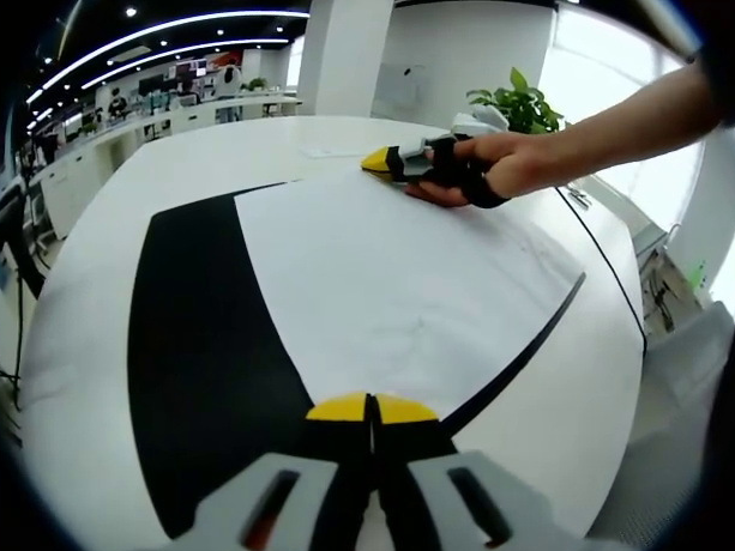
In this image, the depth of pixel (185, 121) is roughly 134.1 cm.
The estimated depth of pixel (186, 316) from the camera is 13.7 cm.
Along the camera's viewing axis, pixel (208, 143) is 46.9 cm out.
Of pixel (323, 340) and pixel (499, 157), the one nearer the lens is pixel (323, 340).
